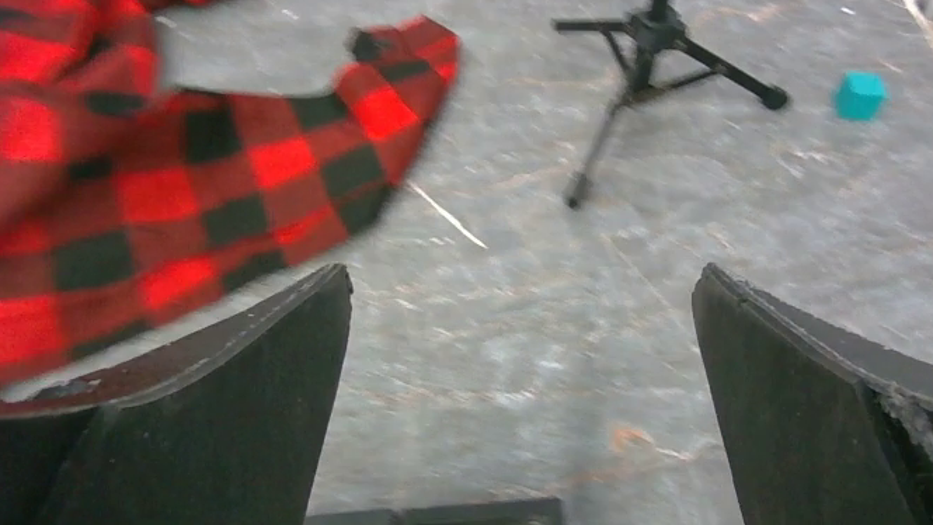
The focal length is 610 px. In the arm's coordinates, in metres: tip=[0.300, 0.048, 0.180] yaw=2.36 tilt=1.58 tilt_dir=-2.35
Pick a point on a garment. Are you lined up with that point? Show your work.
Garment: pixel (131, 194)
Going straight down, the gripper lands at: (510, 478)
Error right in the image ≈ -0.234 m
Error up in the image ≈ 0.156 m
Image right, in the arm's axes = (cos(yaw), sin(yaw)) = (cos(2.36), sin(2.36)) = (-0.710, 0.704)
Image up, in the arm's axes = (-sin(yaw), cos(yaw)) = (-0.704, -0.710)
Move = error right × image right + error up × image up = -0.234 × (-0.710, 0.704) + 0.156 × (-0.704, -0.710) = (0.056, -0.275) m
New position = tip + move = (0.300, 0.048) + (0.056, -0.275) = (0.356, -0.227) m
Length of the move = √(0.056² + (-0.275)²) = 0.281 m
Lined up (within 0.02 m)? 0.281 ≥ 0.02, so no
